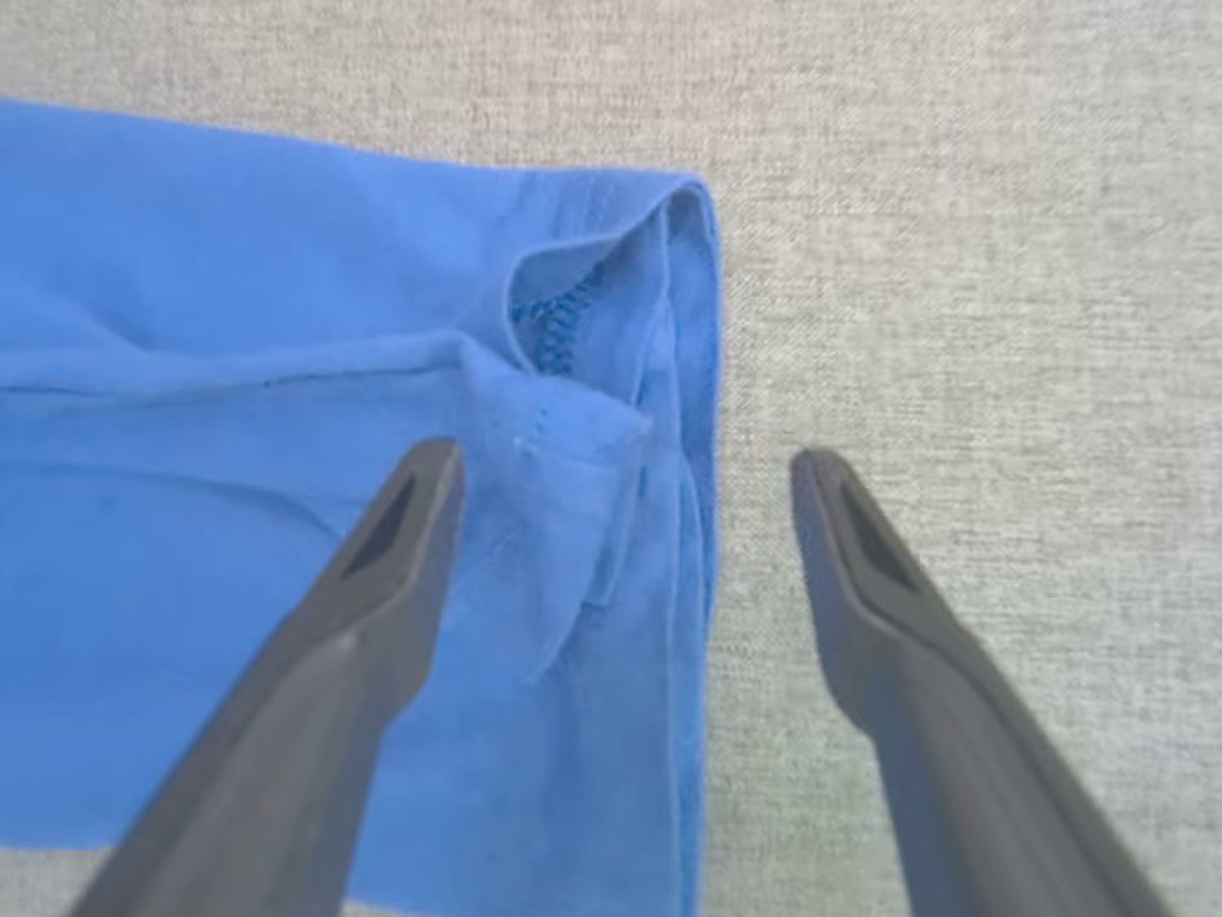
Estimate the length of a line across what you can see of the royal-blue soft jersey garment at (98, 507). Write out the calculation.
True span ~ 12.8 cm
Endpoints: (61, 845), (141, 120)
Span in the image = sqrt((141 - 61)**2 + (845 - 120)**2) = 729 px
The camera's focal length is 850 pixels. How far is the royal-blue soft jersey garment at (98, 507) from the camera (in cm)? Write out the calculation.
Distance from the camera = focal length * true span / span in the image = 850 * 12.8 / 729 = 14.9 cm
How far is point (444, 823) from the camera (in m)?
0.137
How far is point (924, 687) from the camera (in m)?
0.073
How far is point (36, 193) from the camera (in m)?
0.151
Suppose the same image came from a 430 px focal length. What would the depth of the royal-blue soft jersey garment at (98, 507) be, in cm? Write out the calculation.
Distance from the camera = focal length * true span / span in the image = 430 * 12.8 / 729 = 7.6 cm
